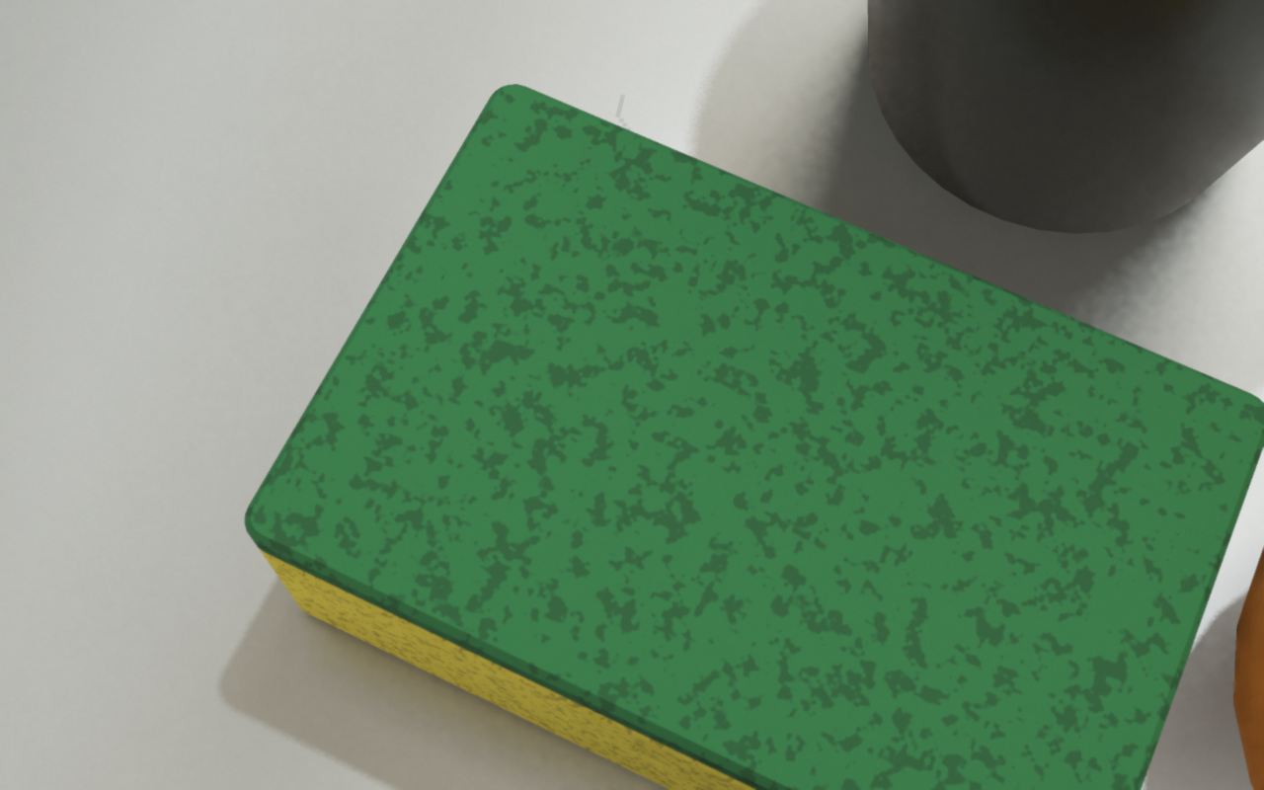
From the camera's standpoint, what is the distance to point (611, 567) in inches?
7.93

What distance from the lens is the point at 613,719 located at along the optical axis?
0.651 ft

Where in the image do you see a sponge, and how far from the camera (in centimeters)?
[752,484], 20.5 centimeters

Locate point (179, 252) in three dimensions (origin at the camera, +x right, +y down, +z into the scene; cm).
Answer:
(-7.0, -2.2, 25.8)

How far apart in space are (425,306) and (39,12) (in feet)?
0.349

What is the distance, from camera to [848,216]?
0.858ft

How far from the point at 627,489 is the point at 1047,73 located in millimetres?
75

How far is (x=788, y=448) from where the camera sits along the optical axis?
207 mm

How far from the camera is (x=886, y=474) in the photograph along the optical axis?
20.6cm

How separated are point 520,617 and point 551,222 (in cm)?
5.3

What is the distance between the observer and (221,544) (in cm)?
24.1

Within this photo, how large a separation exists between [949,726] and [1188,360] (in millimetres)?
87

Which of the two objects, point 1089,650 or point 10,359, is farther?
point 10,359

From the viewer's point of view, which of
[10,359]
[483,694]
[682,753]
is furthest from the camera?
[10,359]

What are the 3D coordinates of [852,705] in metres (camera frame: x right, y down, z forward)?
(0.026, 0.036, 0.196)

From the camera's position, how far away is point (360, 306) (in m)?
0.255

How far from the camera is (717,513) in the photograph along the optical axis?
20.4 centimetres

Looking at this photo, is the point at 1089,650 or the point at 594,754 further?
the point at 594,754
